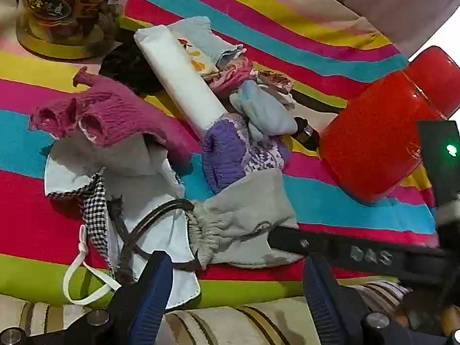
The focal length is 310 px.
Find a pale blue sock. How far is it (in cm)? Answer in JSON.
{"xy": [262, 110], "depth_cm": 30.7}
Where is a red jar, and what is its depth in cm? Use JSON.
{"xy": [383, 130], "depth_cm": 35.6}
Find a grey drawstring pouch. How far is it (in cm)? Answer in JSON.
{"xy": [246, 221], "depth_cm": 27.0}
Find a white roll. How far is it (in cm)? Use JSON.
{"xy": [181, 75], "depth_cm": 30.0}
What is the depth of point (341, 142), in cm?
40.0
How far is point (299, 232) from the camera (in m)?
0.21
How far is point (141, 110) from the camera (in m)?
0.20
